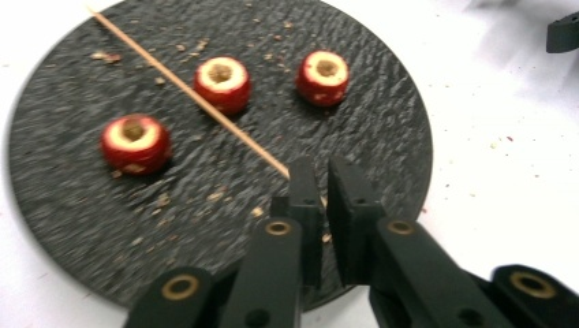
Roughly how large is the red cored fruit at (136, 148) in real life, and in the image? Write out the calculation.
Actual size ≈ 2.8 cm
Endpoints: (136, 114), (136, 174)
Size in pixels = 174 - 114 = 60 px
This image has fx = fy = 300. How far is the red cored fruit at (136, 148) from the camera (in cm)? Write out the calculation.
Distance = focal length × actual size / size in pixels = 300 × 2.8 / 60 = 14.0 cm
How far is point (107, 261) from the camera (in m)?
0.113
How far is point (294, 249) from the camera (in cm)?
6.3
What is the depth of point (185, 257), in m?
0.122
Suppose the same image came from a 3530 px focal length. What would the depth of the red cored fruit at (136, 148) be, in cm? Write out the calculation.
Distance = focal length × actual size / size in pixels = 3530 × 2.8 / 60 = 164.7 cm
